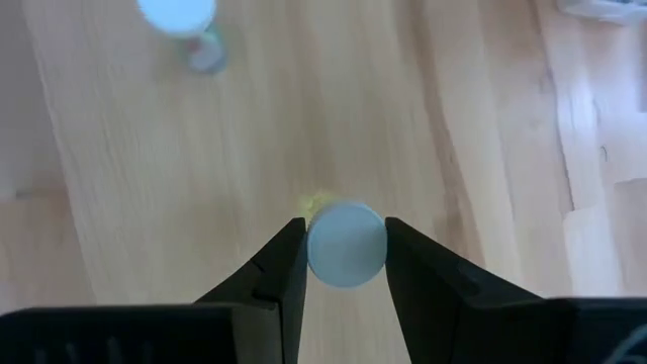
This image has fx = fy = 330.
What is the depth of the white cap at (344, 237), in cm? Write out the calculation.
Actual span ≈ 2.6 cm
Opposite edges: (344, 200), (344, 287)
Apparent span = 287 - 200 = 87 px
Distance = focal length * actual span / apparent span = 330 * 2.6 / 87 = 9.9 cm
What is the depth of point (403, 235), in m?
0.09
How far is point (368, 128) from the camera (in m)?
0.19
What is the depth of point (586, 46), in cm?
26.6
